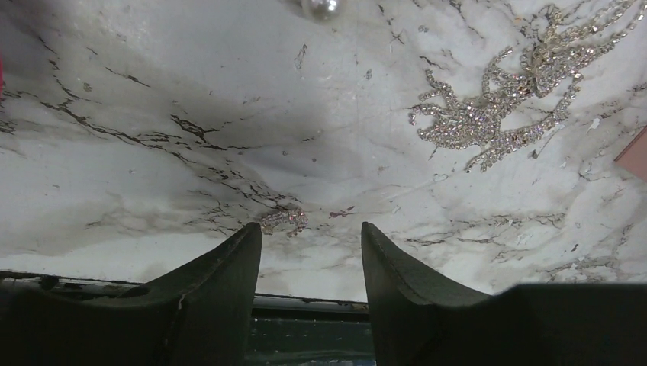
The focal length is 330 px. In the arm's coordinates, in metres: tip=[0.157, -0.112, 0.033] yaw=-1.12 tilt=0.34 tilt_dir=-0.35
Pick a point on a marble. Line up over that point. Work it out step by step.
Marble: at (198, 112)
Where the gripper would land: (300, 196)
Offset right in the image ≈ -0.039 m
Offset up in the image ≈ 0.050 m
Image right, in the arm's axes = (cos(yaw), sin(yaw)) = (cos(-1.12), sin(-1.12)) = (0.436, -0.900)
Image up, in the arm's axes = (-sin(yaw), cos(yaw)) = (0.900, 0.436)
Move = offset right · image right + offset up · image up = -0.039 · (0.436, -0.900) + 0.050 · (0.900, 0.436) = (0.028, 0.057) m
New position = tip + move = (0.157, -0.112) + (0.028, 0.057) = (0.185, -0.055) m
Distance to move = √(0.028² + 0.057²) = 0.064 m
Lined up before the move (within 0.02 m)? 0.064 ≥ 0.02, so no
